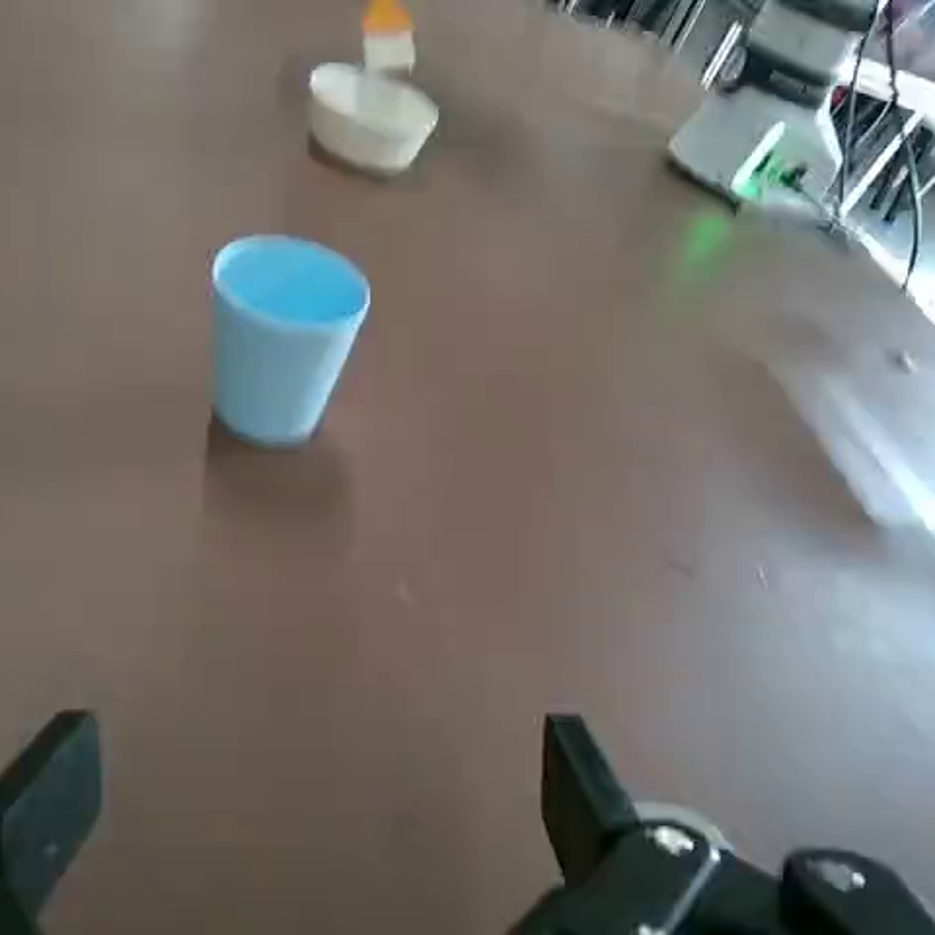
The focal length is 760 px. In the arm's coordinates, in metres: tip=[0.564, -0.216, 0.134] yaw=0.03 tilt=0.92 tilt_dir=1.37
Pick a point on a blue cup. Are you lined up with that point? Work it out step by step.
Blue cup: pixel (291, 297)
Where the gripper would land, going straight down: (231, 898)
Offset right in the image ≈ -0.011 m (as if seen from straight overhead; perspective puts the point's pixel right of the landing spot)
Offset up in the image ≈ 0.272 m
Image right, in the arm's axes = (cos(yaw), sin(yaw)) = (cos(0.03), sin(0.03)) = (1.000, 0.030)
Image up, in the arm's axes = (-sin(yaw), cos(yaw)) = (-0.030, 1.000)
Move = offset right × image right + offset up × image up = -0.011 × (1.000, 0.030) + 0.272 × (-0.030, 1.000) = (-0.019, 0.272) m
New position = tip + move = (0.564, -0.216) + (-0.019, 0.272) = (0.545, 0.056) m
Length of the move = √((-0.019)² + 0.272²) = 0.273 m
Lined up (within 0.02 m)? 0.273 ≥ 0.02, so no
